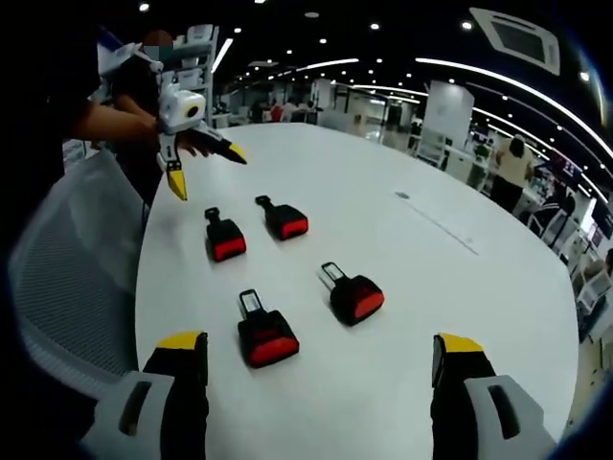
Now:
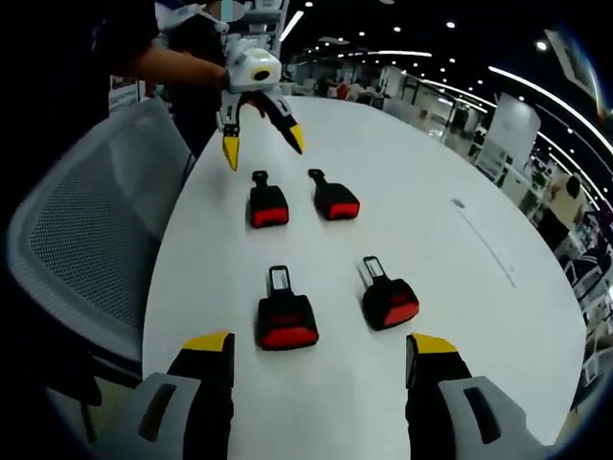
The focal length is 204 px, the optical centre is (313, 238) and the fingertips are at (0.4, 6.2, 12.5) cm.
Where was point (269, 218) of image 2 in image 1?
[228, 250]
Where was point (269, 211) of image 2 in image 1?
[227, 243]
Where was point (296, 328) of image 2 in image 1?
[277, 340]
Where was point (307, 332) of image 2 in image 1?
[288, 341]
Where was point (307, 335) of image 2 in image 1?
[289, 345]
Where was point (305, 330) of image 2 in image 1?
[285, 340]
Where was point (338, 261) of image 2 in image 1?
[299, 274]
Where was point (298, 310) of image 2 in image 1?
[274, 324]
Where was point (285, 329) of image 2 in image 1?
[267, 344]
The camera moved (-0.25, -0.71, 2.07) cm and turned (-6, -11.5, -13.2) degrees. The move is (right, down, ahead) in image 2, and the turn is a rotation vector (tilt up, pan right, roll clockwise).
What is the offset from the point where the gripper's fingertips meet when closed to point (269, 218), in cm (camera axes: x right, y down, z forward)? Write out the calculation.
Match in image 1: (228, 250)
Lens distortion: small
Corrected for the turn = (228, 250) rotated by (6, 11.5, 13.2) degrees = (274, 215)
Disparity in x = 274 - 269 = 5 px, too small to triangulate
Depth by eye ≈ 25.7 cm
Right of the camera = (x - centre x) * depth / focal length = (269 - 313) * 25.7 / 204 = -5.5 cm
Down from the camera = (y - centre y) * depth / focal length = (218 - 238) * 25.7 / 204 = -2.5 cm
Offset = (right, down, depth) - fingertips = (-5.5, -2.5, 25.7) - (0.4, 6.2, 12.5) = (-5.9, -8.7, 13.2) cm
Is that point where the fingertips would close? no
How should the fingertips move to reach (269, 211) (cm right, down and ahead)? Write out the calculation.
Match in image 1: (227, 243)
Lens distortion: small
Corrected for the turn = (227, 243) rotated by (6, 11.5, 13.2) degrees = (275, 208)
Disparity in x = 275 - 269 = 6 px, too small to triangulate
Depth by eye ≈ 25.2 cm
Right of the camera = (x - centre x) * depth / focal length = (269 - 313) * 25.2 / 204 = -5.4 cm
Down from the camera = (y - centre y) * depth / focal length = (211 - 238) * 25.2 / 204 = -3.3 cm
Offset = (right, down, depth) - fingertips = (-5.4, -3.3, 25.2) - (0.4, 6.2, 12.5) = (-5.8, -9.5, 12.7) cm
Is that point where the fingertips would close? no
